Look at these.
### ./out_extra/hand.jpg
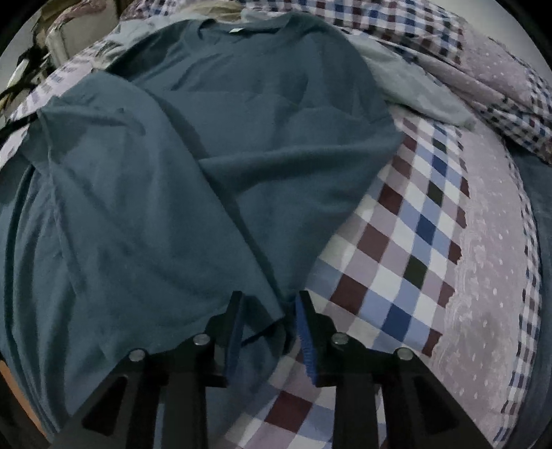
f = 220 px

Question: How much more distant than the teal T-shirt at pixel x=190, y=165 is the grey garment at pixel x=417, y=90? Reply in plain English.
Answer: The depth of the grey garment at pixel x=417, y=90 exceeds that of the teal T-shirt at pixel x=190, y=165 by 3.8 in.

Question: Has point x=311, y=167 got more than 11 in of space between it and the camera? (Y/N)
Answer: N

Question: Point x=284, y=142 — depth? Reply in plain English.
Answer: The distance between the lens and point x=284, y=142 is 6.9 in.

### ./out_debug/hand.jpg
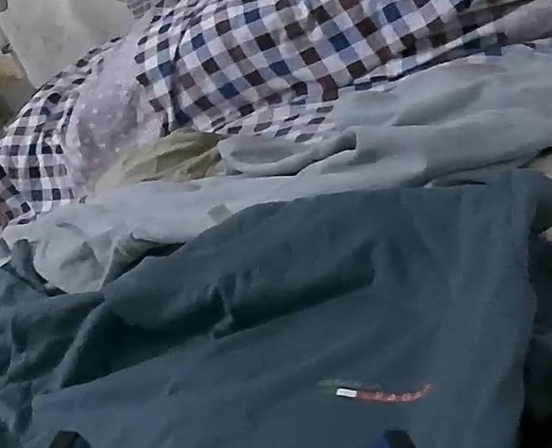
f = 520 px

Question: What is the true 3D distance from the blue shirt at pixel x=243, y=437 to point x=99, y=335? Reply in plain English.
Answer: From the blue shirt at pixel x=243, y=437 to point x=99, y=335 it is 6.5 in.

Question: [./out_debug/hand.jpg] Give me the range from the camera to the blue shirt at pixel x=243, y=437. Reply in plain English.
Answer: The estimated depth of the blue shirt at pixel x=243, y=437 from the camera is 10.5 in.

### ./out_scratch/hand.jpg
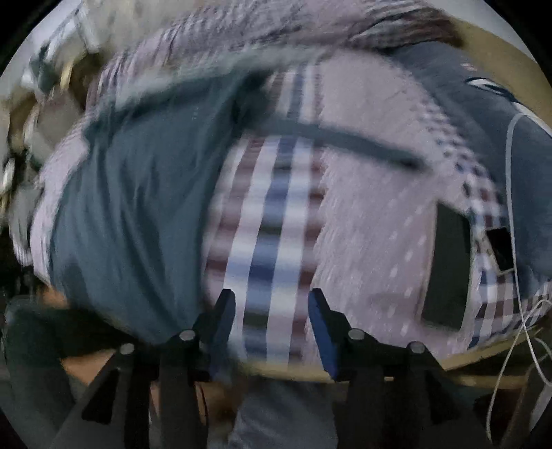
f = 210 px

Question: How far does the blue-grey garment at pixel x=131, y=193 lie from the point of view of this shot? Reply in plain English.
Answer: The distance between the lens and the blue-grey garment at pixel x=131, y=193 is 12.2 in.

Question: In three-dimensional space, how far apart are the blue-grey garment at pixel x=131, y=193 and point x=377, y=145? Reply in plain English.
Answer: distance from the blue-grey garment at pixel x=131, y=193 to point x=377, y=145 is roughly 17.8 in

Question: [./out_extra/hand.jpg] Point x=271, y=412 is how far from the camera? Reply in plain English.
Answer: The distance between the lens and point x=271, y=412 is 3.9 in.

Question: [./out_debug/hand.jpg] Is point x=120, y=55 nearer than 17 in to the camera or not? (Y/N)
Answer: N

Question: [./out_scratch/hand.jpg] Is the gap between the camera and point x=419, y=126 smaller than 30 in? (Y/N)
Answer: Y

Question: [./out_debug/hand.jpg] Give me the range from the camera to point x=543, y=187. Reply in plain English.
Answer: In camera coordinates, point x=543, y=187 has a depth of 10.8 in.

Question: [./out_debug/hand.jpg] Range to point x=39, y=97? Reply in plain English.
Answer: By my estimate, point x=39, y=97 is 41.6 in from the camera.

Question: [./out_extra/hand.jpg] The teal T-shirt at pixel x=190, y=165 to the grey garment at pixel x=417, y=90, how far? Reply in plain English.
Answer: The distance separating the teal T-shirt at pixel x=190, y=165 and the grey garment at pixel x=417, y=90 is roughly 13.7 in.

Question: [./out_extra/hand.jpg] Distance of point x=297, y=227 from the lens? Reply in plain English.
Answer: By my estimate, point x=297, y=227 is 5.9 in from the camera.

